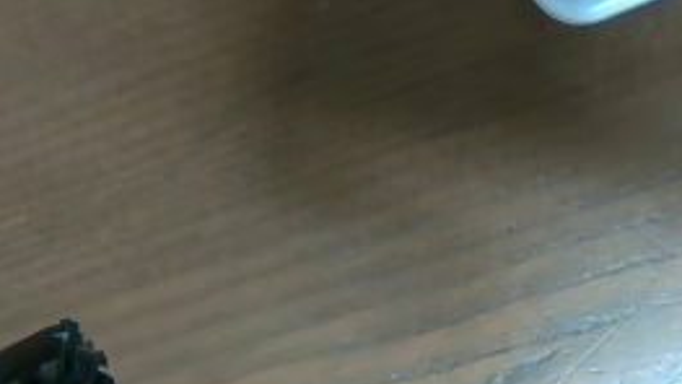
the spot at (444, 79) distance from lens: 20 cm
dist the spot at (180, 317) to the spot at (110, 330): 2 cm
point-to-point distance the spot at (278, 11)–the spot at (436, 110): 5 cm
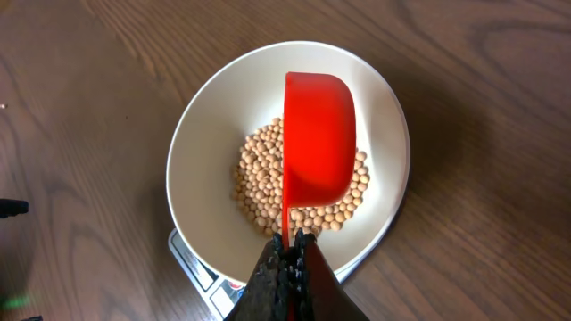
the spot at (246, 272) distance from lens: 18 cm
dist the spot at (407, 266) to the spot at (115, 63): 47 cm
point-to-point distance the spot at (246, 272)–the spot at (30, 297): 36 cm
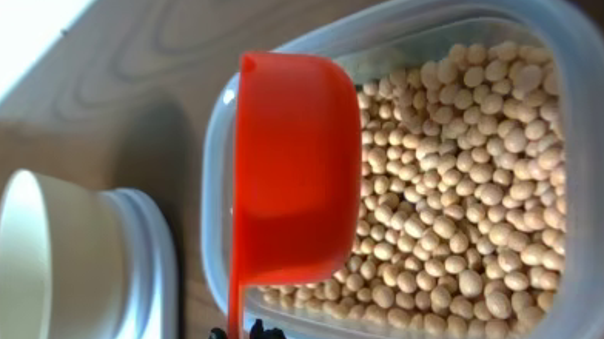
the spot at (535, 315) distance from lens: 14 cm
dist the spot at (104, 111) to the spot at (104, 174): 7 cm
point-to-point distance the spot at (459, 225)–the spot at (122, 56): 42 cm
